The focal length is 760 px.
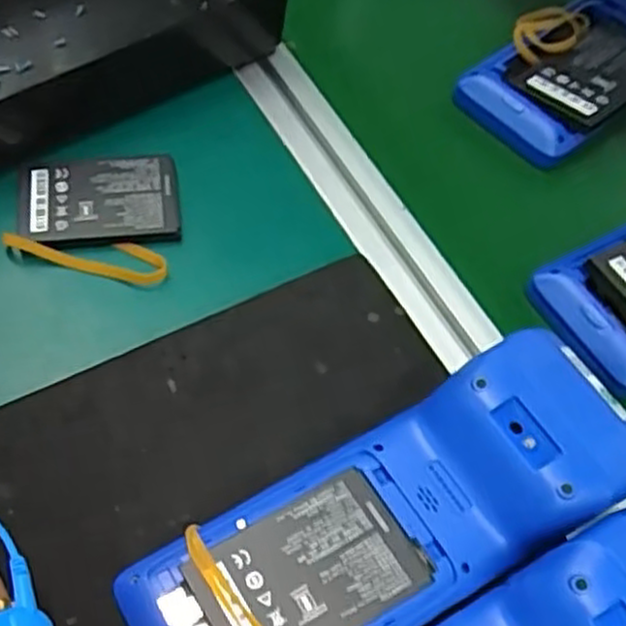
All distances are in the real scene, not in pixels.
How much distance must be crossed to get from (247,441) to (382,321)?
3.85 inches

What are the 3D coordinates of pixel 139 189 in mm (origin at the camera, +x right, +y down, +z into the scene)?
(-100, -69, 431)

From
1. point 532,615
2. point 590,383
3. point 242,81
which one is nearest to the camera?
point 532,615

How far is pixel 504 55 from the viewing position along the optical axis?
52.1 centimetres

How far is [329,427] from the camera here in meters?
0.375

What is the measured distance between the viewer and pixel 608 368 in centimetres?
41.3

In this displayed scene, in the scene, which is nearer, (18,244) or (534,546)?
(534,546)

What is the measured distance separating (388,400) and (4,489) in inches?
7.47

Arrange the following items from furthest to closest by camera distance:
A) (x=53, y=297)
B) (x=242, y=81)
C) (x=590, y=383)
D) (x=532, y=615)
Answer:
(x=242, y=81) > (x=53, y=297) > (x=590, y=383) > (x=532, y=615)

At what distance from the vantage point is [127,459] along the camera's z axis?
0.344 m

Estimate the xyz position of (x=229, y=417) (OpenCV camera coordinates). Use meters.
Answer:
(-0.042, 0.051, 0.367)

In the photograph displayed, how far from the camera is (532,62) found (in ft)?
1.704

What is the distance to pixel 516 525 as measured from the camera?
12.82 inches

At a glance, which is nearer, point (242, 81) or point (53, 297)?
point (53, 297)

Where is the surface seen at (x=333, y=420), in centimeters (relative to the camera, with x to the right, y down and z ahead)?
(0.9, 5.4, 37.8)

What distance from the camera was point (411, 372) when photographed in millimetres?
395

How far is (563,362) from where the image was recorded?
0.347 meters

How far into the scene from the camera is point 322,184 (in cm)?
46.8

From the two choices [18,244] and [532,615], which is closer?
[532,615]

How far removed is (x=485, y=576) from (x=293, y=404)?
118 mm

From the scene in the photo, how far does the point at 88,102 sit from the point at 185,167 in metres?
0.067

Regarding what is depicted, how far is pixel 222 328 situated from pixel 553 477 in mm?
172

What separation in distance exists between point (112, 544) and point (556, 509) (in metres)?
0.188
